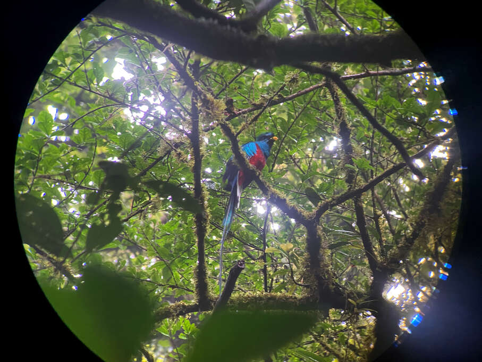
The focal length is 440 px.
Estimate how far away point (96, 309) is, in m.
0.706
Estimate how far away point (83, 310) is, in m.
0.709
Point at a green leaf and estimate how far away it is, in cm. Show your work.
Pixel: (40, 224)
Endpoints: (18, 195), (62, 256)
Apparent size = sqrt((62 - 18)^2 + (256 - 195)^2) = 75 px
Real size ≈ 13.5 cm
Depth = focal length * real size / apparent size = 440 * 13.5 / 75 = 79.2 cm
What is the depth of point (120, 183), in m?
0.812
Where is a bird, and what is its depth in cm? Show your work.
Pixel: (243, 180)
Endpoints: (220, 291), (265, 132)
Apparent size = sqrt((265 - 220)^2 + (291 - 132)^2) = 165 px
Real size ≈ 78.8 cm
Depth = focal length * real size / apparent size = 440 * 78.8 / 165 = 210.1 cm
